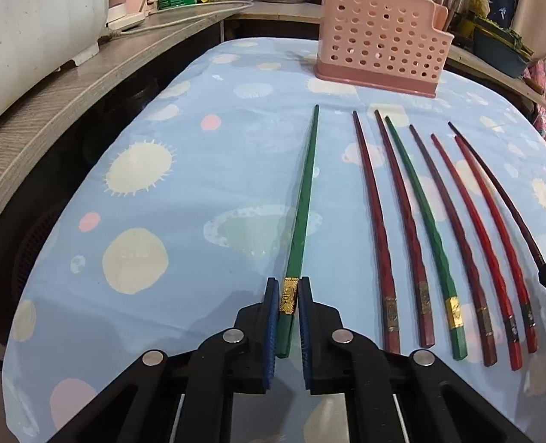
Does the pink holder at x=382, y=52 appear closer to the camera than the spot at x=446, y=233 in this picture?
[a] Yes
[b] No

b

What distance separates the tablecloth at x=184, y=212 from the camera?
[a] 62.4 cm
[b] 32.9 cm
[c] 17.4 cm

c

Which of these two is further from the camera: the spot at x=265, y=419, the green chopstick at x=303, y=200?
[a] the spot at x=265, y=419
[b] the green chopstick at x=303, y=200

b

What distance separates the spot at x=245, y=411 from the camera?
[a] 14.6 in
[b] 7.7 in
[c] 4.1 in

c

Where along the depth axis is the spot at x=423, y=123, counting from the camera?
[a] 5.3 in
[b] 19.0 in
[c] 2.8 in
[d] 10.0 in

d

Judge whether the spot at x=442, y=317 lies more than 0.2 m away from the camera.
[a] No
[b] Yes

a

